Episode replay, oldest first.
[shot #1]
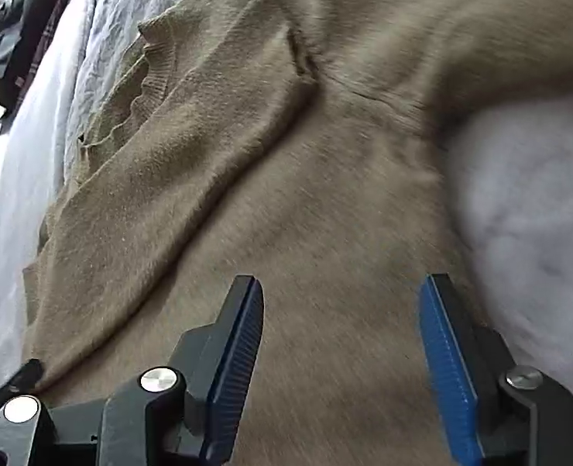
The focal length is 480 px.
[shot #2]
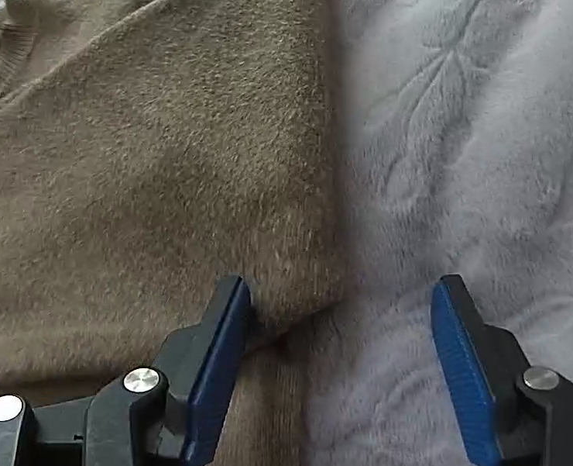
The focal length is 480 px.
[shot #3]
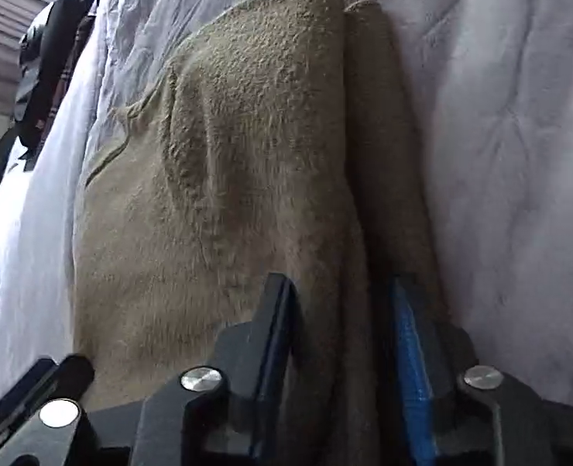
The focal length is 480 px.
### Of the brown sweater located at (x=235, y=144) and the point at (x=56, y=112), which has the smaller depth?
brown sweater located at (x=235, y=144)

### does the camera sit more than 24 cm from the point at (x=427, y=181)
no

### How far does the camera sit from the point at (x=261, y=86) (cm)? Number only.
14.3

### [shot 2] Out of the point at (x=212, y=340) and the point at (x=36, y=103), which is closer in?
point at (x=212, y=340)

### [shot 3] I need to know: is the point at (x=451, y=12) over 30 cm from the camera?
no

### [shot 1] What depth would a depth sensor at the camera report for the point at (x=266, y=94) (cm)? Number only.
20.2

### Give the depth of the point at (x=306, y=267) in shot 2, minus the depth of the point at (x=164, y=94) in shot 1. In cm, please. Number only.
-18.1

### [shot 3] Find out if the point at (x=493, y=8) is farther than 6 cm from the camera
yes

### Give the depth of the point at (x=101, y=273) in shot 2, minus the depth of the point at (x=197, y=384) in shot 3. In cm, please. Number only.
6.3

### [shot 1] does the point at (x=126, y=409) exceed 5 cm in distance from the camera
yes

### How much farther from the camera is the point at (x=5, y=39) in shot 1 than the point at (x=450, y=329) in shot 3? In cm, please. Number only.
74.1

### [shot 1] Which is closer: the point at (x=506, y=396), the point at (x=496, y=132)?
point at (x=506, y=396)

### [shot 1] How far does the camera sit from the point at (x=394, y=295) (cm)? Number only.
13.1

